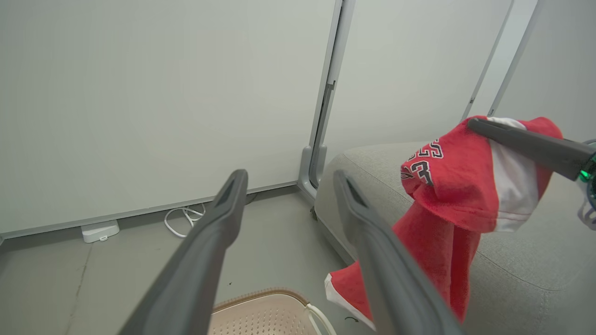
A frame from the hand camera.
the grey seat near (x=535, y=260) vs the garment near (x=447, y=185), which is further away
The grey seat is farther.
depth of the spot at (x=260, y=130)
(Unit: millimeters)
The spot at (x=260, y=130) sits about 775 mm away.
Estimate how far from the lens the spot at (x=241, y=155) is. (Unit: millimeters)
The camera is 783 mm from the spot at (x=241, y=155).
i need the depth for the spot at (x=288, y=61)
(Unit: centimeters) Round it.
Its depth is about 72 cm.
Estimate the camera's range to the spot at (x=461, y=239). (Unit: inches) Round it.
I'd say 8 in.
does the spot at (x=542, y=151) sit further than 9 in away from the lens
No.
